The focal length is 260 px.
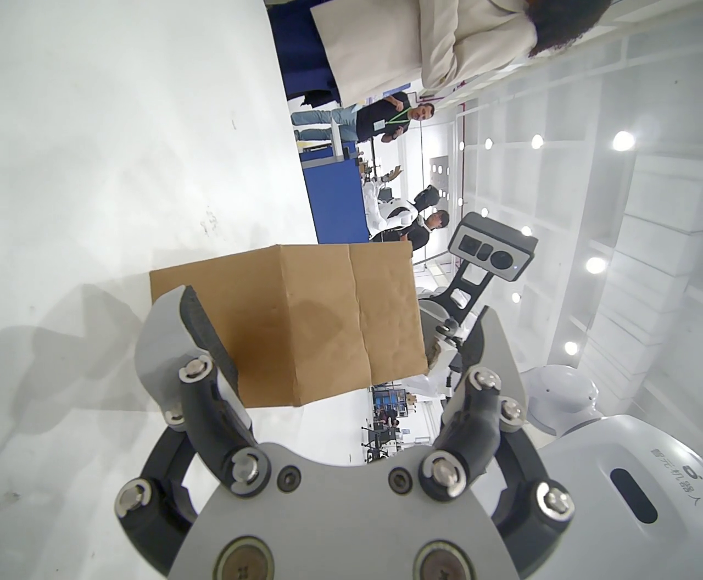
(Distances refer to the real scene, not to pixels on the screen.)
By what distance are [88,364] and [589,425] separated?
601 millimetres

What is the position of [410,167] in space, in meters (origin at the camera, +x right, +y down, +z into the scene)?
(1.625, -3.067, 6.168)

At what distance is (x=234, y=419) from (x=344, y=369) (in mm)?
82

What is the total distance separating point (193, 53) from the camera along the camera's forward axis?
0.677 ft

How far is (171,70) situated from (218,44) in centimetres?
12.0

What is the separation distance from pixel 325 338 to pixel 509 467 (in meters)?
0.095

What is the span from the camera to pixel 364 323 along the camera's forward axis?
0.155 metres

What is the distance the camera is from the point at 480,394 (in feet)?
0.251

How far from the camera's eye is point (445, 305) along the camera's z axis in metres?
0.294

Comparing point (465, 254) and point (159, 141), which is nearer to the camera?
point (159, 141)

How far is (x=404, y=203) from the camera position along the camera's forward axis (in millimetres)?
2333

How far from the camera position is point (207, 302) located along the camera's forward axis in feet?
0.438

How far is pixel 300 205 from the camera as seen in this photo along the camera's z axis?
1.654ft

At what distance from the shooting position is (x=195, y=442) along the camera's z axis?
0.203ft

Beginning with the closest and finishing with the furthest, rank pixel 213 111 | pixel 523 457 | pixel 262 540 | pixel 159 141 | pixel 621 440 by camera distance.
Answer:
pixel 262 540 → pixel 523 457 → pixel 159 141 → pixel 213 111 → pixel 621 440

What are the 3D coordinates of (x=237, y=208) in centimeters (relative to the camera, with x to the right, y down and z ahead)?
(-10.4, -8.8, 25.8)

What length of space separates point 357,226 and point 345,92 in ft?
1.651

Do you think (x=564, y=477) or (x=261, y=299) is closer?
(x=261, y=299)

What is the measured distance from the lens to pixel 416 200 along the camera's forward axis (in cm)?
237.6

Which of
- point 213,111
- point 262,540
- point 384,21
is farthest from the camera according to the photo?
point 384,21

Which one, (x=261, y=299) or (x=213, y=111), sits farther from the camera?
(x=213, y=111)

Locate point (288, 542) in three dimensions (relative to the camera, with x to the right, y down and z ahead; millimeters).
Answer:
(-11, 48, 48)

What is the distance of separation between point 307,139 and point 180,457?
360.4 cm
